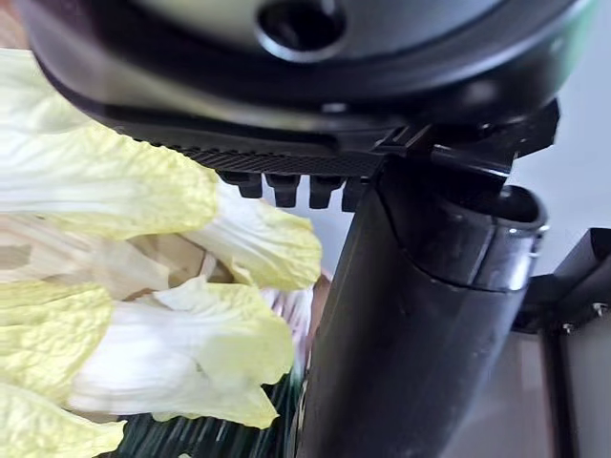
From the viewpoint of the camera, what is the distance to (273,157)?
0.07m

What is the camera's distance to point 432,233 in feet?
0.15

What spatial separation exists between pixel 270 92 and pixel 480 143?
0.126ft

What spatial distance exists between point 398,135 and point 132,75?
0.147 feet

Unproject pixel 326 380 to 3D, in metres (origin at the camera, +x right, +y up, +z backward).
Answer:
(0.002, -0.031, -0.064)

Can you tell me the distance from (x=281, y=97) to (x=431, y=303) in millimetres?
42

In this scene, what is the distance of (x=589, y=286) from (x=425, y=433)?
31.8 centimetres

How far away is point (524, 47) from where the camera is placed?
3.7 centimetres

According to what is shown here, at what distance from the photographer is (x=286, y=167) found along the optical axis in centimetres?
7.7

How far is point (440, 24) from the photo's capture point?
0.04 meters

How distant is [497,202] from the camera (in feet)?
0.17

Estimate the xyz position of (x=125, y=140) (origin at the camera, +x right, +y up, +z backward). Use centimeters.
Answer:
(-11.1, 5.9, -16.4)

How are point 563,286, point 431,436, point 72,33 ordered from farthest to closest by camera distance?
point 563,286 → point 431,436 → point 72,33

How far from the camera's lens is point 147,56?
40mm

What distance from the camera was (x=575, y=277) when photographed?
283 mm

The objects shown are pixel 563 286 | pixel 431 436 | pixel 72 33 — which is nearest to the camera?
pixel 72 33

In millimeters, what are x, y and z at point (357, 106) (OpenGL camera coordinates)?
(6, 22, -45)

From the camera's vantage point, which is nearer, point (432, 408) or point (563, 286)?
point (432, 408)

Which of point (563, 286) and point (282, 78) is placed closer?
point (282, 78)

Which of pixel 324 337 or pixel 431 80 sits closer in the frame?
pixel 431 80

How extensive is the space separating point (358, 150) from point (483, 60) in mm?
27

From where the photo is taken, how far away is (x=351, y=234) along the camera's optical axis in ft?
0.21
